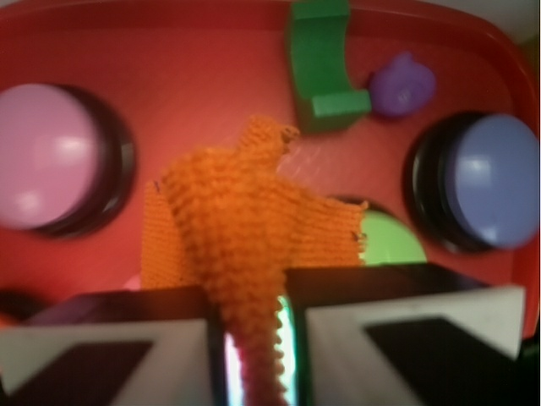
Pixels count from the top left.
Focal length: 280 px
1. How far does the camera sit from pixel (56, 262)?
The depth is 15.6 cm.
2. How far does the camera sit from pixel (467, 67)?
The depth is 16.6 cm.
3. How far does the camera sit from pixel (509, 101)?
The depth is 16.8 cm.
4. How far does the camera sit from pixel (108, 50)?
The depth is 15.6 cm.
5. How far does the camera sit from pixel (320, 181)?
The depth is 16.1 cm.
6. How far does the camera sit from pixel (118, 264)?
The depth is 15.8 cm.
